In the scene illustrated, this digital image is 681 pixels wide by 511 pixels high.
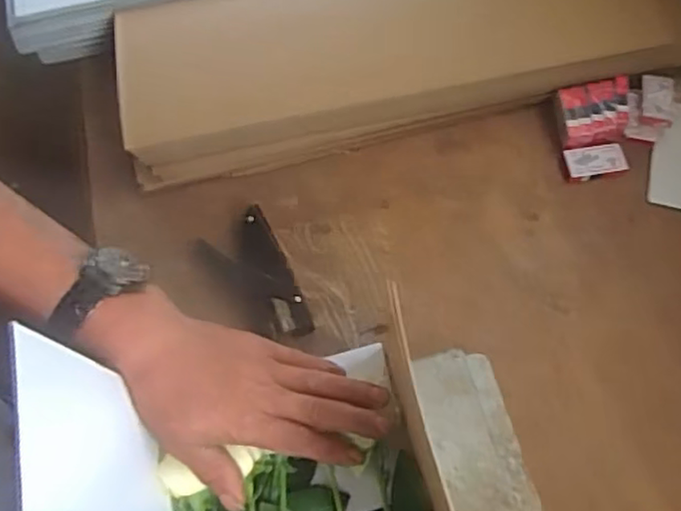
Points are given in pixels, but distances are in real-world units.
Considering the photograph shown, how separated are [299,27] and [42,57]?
0.320 m

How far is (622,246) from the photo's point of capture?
0.685 metres

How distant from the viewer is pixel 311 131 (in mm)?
718

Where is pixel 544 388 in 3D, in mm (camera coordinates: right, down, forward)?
(210, 132, 638)

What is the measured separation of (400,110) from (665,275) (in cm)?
34.8

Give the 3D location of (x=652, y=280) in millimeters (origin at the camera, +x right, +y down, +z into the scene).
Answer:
(345, 26, 667)

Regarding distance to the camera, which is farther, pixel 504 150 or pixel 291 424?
pixel 504 150

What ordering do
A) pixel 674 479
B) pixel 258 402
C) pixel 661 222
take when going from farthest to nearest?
pixel 661 222 > pixel 674 479 > pixel 258 402

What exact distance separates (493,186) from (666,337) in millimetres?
247

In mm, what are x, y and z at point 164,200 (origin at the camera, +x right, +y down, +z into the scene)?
(-192, -66, 747)

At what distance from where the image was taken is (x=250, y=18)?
2.504ft

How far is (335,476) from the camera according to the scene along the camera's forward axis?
490 mm

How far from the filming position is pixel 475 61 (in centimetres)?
69.3

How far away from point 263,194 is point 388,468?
37.4cm

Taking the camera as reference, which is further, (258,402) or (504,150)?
(504,150)

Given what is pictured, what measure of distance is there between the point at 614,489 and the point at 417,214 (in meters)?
0.340

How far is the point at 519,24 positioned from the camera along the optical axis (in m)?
0.700

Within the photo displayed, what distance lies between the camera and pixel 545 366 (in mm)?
645

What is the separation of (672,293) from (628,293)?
1.90 inches

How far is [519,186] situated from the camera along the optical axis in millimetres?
716

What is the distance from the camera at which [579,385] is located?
0.634 meters

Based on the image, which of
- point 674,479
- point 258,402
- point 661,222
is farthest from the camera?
point 661,222
